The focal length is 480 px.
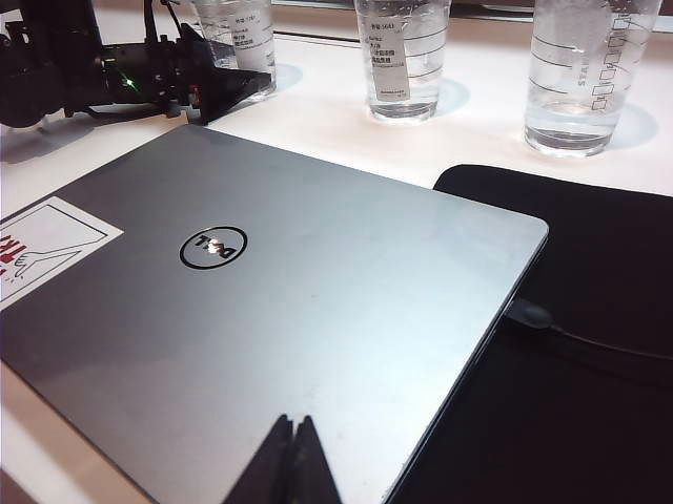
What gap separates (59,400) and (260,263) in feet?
0.376

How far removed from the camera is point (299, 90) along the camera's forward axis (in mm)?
529

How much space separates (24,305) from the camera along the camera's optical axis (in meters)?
0.263

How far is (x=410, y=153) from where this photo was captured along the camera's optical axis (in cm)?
39.8

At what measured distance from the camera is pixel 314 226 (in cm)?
29.3

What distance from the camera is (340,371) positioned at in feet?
0.691

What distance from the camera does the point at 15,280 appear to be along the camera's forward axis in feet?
0.918

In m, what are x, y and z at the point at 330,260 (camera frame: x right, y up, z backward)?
(-0.007, -0.006, -0.267)

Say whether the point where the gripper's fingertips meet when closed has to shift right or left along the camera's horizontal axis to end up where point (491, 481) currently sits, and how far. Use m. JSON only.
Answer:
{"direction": "right", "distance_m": 0.067}

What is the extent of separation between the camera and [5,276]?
0.283 m

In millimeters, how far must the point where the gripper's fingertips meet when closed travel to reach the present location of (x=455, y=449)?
123

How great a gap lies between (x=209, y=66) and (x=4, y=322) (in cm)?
30.9

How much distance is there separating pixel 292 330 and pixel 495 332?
101 millimetres

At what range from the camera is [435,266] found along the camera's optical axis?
10.10 inches

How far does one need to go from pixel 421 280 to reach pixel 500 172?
0.147 metres

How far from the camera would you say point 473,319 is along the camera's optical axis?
0.743 feet

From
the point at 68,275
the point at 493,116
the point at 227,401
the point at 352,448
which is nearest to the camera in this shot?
the point at 352,448

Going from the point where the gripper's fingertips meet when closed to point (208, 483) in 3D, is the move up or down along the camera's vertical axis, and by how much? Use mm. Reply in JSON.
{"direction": "down", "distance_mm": 49}

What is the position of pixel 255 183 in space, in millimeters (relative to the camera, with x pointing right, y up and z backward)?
(-62, 48, -338)

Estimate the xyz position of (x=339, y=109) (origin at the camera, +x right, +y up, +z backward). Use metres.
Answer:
(-0.003, 0.141, -0.479)

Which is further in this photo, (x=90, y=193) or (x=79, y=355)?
(x=90, y=193)

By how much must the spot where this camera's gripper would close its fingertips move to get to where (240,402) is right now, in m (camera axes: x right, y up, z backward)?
(-0.034, -0.027, -0.107)

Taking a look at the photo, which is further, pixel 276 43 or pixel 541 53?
pixel 276 43

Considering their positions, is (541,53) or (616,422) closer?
(616,422)

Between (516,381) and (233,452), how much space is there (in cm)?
12.7

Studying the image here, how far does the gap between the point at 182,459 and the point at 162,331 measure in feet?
0.234

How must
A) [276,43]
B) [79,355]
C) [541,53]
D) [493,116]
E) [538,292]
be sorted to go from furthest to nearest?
[276,43] > [493,116] > [541,53] > [538,292] > [79,355]
